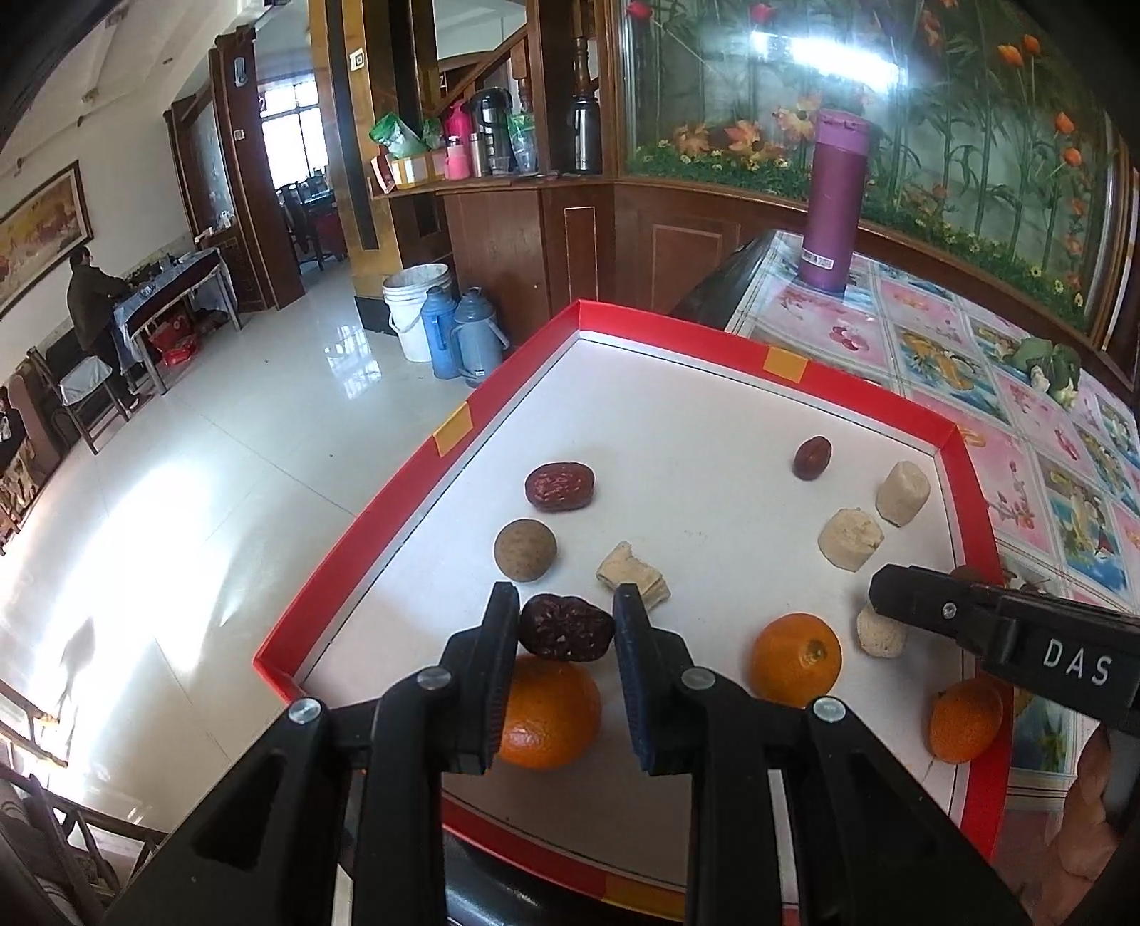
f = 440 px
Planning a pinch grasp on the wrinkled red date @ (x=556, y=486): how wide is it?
1.9 centimetres.
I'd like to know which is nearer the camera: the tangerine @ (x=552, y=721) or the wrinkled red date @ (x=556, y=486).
The tangerine.
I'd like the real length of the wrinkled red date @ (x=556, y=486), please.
2.8 centimetres.
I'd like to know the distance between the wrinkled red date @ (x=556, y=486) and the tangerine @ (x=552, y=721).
9.4 centimetres.
